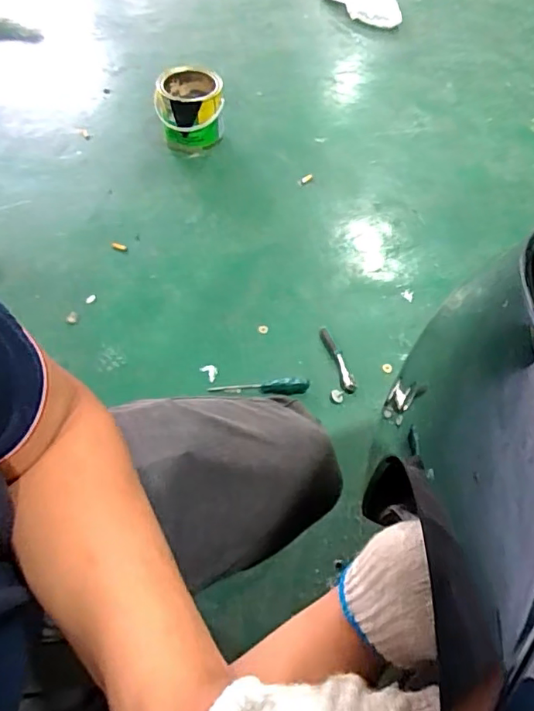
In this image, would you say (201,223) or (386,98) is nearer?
(201,223)

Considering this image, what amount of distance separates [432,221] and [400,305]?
0.273m

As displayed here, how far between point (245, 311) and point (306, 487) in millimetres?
543

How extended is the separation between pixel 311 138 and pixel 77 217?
633 mm

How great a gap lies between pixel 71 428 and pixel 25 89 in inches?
58.73

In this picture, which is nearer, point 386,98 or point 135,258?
point 135,258

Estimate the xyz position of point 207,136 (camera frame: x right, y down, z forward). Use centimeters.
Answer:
(-15.5, -57.4, 130.2)

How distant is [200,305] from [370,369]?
36.9 centimetres

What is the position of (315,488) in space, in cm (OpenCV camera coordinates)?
(5.7, 14.7, 61.0)

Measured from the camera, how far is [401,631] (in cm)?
29.6

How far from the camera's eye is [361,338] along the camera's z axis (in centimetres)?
104.6

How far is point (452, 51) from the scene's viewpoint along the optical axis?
5.142 feet

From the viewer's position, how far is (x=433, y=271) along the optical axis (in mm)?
1128

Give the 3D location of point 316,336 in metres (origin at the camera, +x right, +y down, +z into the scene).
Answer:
(0.100, -0.042, 1.040)

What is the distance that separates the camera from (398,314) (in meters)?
1.075

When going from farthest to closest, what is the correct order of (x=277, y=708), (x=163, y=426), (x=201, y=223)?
(x=201, y=223) → (x=163, y=426) → (x=277, y=708)

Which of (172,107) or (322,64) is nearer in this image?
(172,107)

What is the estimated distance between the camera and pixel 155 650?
0.300m

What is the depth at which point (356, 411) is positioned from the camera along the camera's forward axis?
37.74 inches

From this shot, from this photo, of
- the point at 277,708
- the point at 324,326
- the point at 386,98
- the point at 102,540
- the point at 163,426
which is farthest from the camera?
the point at 386,98

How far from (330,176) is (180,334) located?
1.930 feet

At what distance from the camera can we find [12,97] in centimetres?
146.8

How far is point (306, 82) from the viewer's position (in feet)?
4.921
